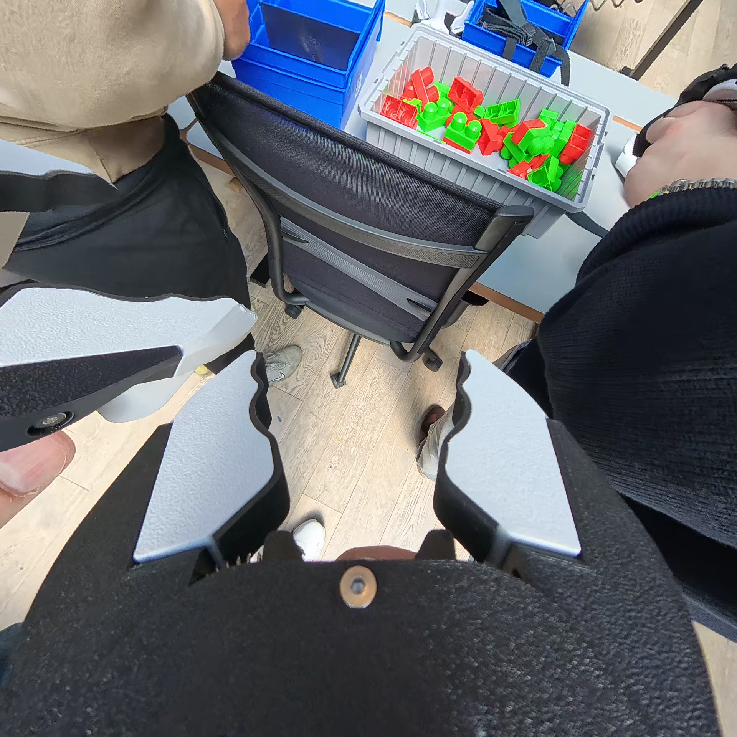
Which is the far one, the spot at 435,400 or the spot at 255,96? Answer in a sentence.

That would be the spot at 435,400.

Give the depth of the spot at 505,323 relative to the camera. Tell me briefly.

Somewhere near 1.415 m.

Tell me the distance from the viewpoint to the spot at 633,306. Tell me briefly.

Looks like 0.148 m.

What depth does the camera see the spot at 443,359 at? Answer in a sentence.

The depth is 1.331 m.

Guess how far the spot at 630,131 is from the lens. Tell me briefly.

Approximately 0.717 m.

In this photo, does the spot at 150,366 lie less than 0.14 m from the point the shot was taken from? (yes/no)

yes

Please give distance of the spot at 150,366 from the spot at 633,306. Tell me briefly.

About 0.202 m.

